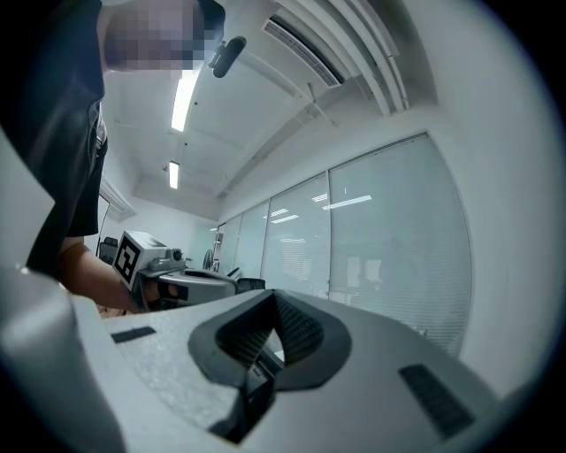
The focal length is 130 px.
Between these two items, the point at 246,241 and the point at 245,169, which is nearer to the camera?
the point at 246,241

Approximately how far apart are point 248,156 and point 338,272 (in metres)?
2.735

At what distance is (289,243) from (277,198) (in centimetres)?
79.0

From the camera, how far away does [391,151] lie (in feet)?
2.937

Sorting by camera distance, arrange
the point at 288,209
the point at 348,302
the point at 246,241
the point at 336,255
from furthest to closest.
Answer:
the point at 246,241 → the point at 288,209 → the point at 336,255 → the point at 348,302

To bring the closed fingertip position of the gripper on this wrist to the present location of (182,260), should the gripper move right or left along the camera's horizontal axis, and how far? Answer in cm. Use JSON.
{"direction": "left", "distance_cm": 15.6}

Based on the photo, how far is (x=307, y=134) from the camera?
1830 mm

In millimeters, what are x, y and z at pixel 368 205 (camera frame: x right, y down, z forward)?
(727, -158, 1007)

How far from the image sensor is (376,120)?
1008mm

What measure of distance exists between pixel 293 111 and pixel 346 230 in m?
1.916

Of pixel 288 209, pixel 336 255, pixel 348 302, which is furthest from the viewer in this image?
pixel 288 209

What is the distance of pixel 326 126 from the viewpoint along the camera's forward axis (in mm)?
1555

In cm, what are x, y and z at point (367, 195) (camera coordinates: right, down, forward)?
(73.8, -24.6, 102.8)

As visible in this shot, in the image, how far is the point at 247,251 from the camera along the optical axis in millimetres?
2285

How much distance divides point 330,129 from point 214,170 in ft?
9.407

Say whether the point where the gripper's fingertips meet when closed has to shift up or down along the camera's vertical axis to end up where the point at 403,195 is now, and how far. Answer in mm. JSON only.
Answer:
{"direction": "up", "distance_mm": 269}

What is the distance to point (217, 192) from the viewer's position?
3.945m

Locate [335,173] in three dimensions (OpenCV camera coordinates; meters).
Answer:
(0.575, -0.544, 1.328)

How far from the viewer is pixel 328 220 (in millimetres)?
1270

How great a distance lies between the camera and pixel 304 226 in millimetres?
1483

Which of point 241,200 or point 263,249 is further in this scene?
point 241,200

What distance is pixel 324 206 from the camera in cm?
135.1

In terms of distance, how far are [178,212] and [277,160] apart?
3.502m

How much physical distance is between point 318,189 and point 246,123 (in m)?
1.740

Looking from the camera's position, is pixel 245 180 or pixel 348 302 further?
pixel 245 180

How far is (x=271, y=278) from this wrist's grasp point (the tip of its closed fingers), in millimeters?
1709

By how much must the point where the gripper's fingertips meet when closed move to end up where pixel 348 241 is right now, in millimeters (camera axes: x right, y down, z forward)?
(581, 98, 965)
